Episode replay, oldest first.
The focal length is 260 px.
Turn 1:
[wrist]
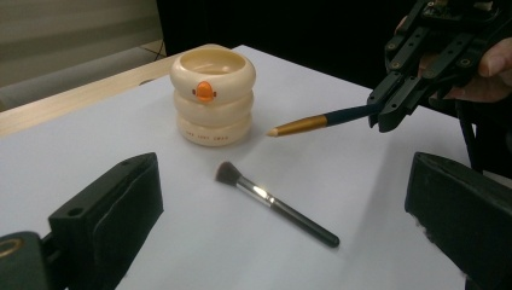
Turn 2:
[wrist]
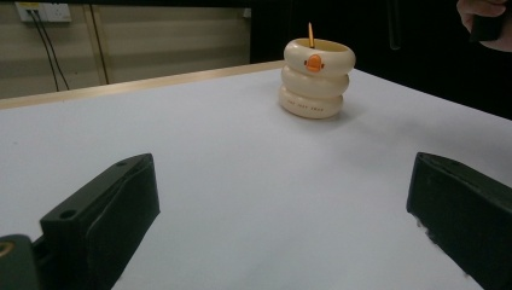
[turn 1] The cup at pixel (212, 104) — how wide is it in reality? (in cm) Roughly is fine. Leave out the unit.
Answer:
10
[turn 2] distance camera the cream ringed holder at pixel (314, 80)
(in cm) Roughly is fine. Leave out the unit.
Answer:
36
